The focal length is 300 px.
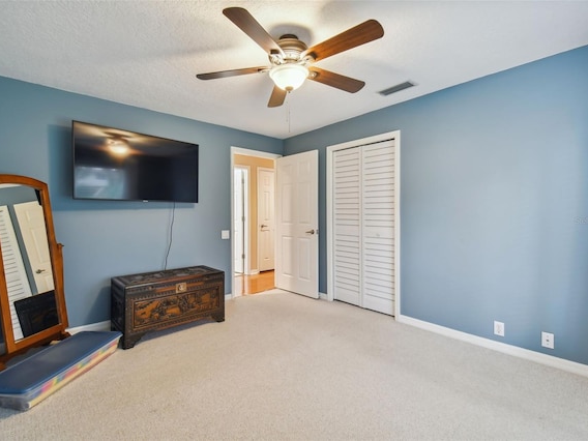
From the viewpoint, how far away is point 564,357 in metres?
2.40

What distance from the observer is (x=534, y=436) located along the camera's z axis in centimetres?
169

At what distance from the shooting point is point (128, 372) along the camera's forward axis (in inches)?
87.8

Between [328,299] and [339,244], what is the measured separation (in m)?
0.78

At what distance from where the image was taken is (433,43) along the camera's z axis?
7.19ft

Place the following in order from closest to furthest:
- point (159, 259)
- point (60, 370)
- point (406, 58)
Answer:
point (60, 370) < point (406, 58) < point (159, 259)

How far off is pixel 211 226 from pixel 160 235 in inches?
26.6

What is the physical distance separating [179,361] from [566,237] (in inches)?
126

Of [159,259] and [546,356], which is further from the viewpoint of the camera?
[159,259]

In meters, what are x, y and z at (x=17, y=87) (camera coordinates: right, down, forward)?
(-2.50, -1.20, 2.56)

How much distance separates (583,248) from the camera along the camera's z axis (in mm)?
2314

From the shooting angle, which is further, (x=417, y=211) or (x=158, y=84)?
(x=417, y=211)

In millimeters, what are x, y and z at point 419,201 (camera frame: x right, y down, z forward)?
(1335, -205, 3241)

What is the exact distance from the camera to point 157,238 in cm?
343

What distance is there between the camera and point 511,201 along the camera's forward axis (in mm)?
2628

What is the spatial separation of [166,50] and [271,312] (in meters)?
2.91

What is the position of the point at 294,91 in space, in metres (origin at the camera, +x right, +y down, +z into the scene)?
(0.00, -1.29, 2.98)

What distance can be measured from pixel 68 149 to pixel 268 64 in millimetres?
2121

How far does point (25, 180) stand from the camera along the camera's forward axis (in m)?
2.43

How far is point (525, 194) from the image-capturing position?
256 cm

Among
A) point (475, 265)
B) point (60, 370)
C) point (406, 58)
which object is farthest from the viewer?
point (475, 265)

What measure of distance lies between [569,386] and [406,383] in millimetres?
1125

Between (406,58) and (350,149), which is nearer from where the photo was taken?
(406,58)
